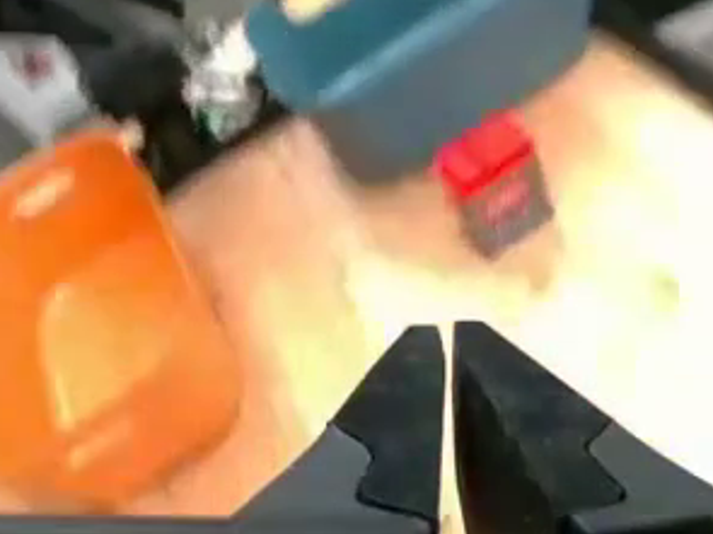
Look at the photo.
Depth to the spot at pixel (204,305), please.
Depth: 56.3 centimeters.
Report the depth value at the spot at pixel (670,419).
The spot at pixel (670,419) sits about 46.7 centimeters away.
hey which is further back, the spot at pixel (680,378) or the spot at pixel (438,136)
The farther one is the spot at pixel (438,136).
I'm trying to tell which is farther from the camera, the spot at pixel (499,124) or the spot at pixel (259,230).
My answer is the spot at pixel (259,230).
